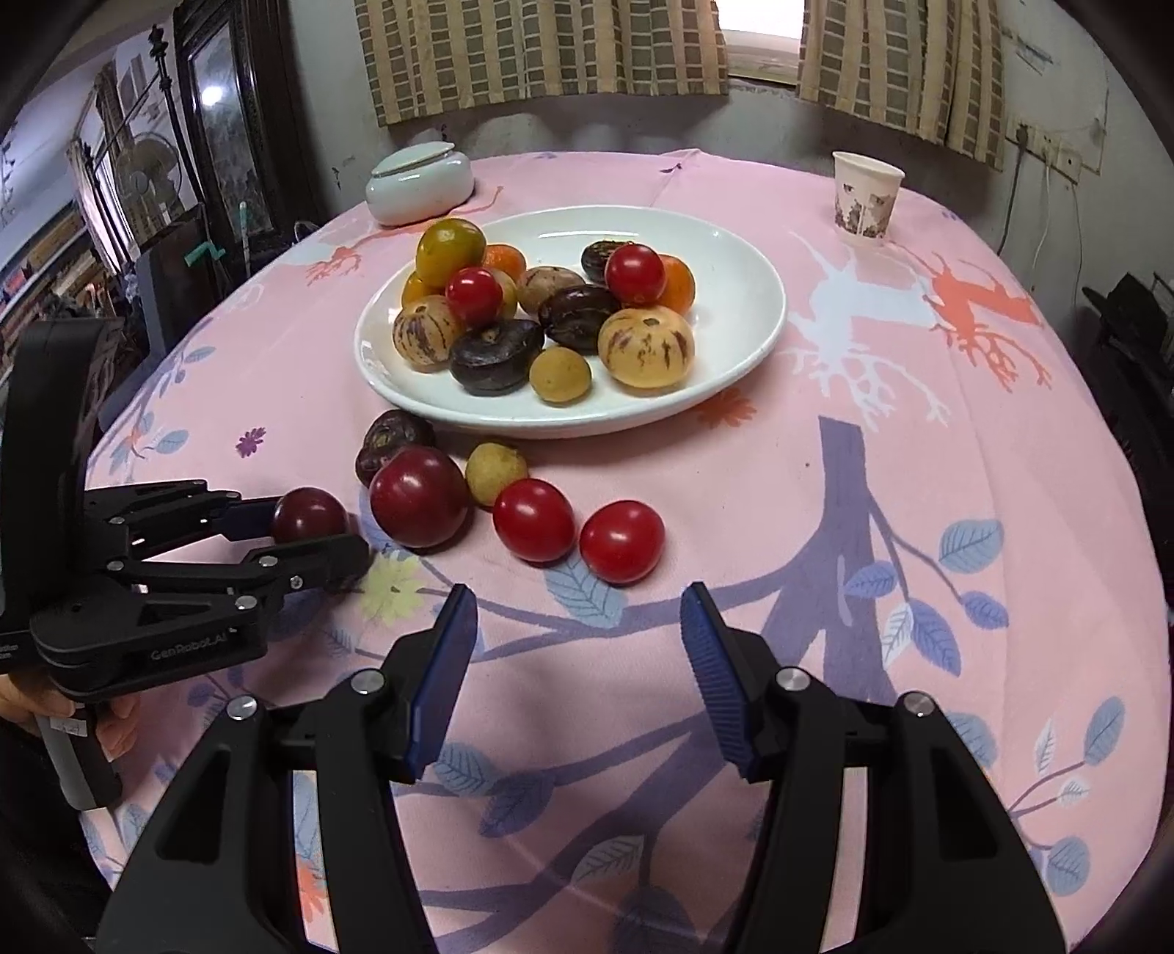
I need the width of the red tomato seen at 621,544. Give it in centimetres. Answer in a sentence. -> The red tomato seen at 621,544 has a width of 3.0 centimetres.
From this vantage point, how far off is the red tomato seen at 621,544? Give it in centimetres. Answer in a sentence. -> Looking through the camera, the red tomato seen at 621,544 is about 15.2 centimetres away.
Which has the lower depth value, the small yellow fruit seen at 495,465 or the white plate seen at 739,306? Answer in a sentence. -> Between the small yellow fruit seen at 495,465 and the white plate seen at 739,306, the one closer to the camera is the small yellow fruit.
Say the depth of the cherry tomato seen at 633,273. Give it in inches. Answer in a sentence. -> The camera sees the cherry tomato seen at 633,273 at a depth of 7.6 inches.
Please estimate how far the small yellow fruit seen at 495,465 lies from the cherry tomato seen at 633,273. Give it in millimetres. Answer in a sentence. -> The real-world distance between the small yellow fruit seen at 495,465 and the cherry tomato seen at 633,273 is approximately 109 millimetres.
